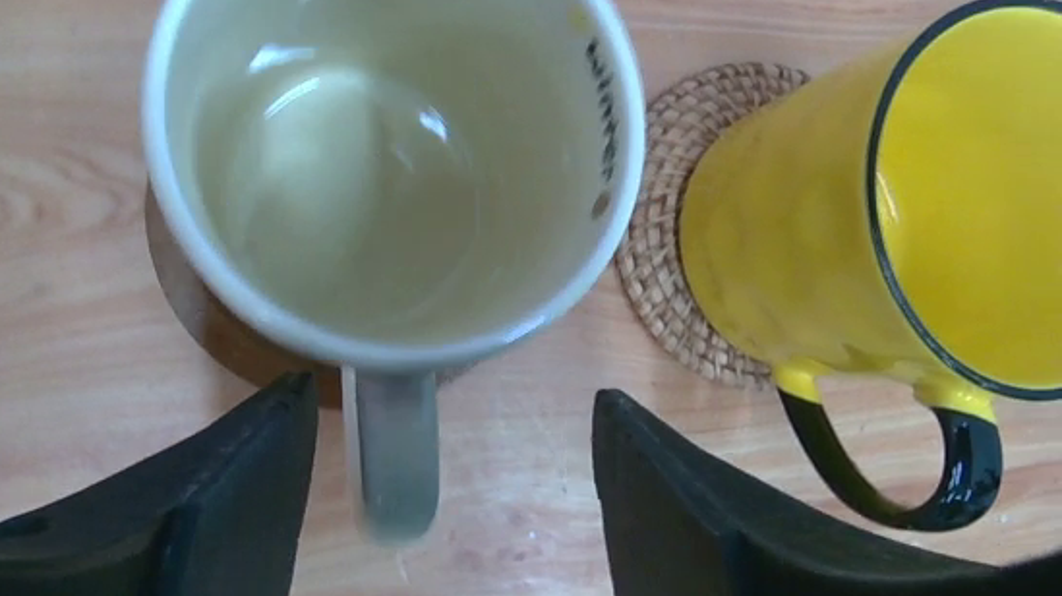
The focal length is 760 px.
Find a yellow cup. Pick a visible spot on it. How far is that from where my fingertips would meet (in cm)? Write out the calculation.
Where the fingertips would meet: at (451, 399), depth ≈ 14.9 cm
Yellow cup: at (871, 225), depth ≈ 15.2 cm
Ahead = object depth − fingertip depth = 15.2 − 14.9 = 0.3 cm
Right of the fingertips ≈ 8.5 cm
Down from the fingertips ≈ -3.5 cm
Straight-line distance = √(ahead² + right² + down²) = √(0.3² + 8.5² + (-3.5)²) = 9.2 cm
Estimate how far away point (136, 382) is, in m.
0.20
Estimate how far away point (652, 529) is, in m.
0.10
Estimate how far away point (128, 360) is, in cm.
20.4
